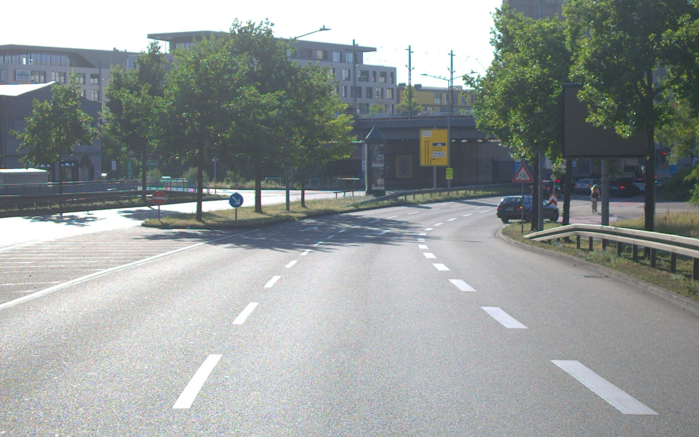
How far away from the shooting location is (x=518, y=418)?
896 cm

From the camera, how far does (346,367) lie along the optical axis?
11.6 m

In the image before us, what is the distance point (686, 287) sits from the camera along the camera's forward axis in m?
20.7

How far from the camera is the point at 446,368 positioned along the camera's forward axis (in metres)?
11.5

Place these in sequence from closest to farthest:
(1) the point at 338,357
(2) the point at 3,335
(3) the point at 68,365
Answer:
(3) the point at 68,365
(1) the point at 338,357
(2) the point at 3,335

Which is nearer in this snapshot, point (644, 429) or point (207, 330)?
point (644, 429)

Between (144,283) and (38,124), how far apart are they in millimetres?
45855

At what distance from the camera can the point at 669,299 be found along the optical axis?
790 inches

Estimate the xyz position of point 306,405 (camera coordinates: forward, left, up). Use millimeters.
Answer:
(9450, 318, -1373)

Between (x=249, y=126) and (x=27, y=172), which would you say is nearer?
(x=249, y=126)

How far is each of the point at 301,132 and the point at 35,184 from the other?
53.6ft

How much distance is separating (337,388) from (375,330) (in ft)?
14.8

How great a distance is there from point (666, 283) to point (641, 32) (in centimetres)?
786

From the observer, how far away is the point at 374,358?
480 inches

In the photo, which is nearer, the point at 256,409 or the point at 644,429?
the point at 644,429

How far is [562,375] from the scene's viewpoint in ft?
37.0

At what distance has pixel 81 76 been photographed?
65627 mm

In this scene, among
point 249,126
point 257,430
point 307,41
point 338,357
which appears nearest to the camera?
point 257,430

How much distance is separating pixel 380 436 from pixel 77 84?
196ft

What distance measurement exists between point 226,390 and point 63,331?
467cm

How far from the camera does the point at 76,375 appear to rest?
1078 cm

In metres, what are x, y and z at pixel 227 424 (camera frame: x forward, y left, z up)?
(8.61, 0.82, -1.38)

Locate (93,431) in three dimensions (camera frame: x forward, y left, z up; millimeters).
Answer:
(8265, 1655, -1371)
